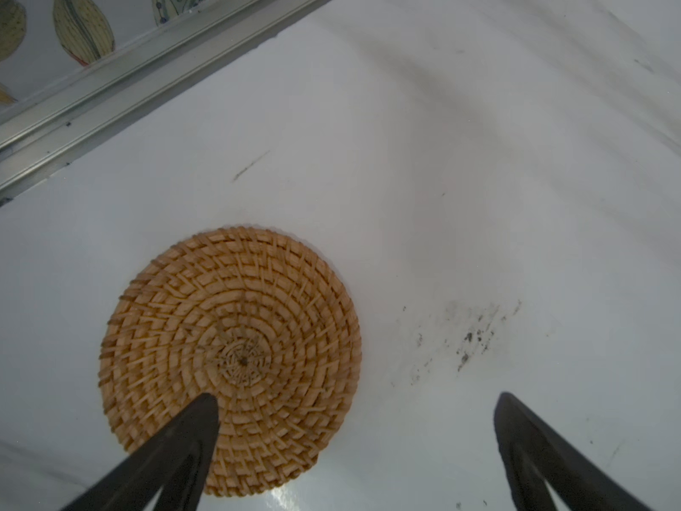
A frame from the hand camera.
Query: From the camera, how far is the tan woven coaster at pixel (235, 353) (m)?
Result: 0.128 m
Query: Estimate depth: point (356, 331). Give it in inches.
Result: 5.3 in
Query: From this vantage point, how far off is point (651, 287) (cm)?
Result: 15.6 cm
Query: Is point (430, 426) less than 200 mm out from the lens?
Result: yes
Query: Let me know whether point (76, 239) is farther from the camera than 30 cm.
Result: no
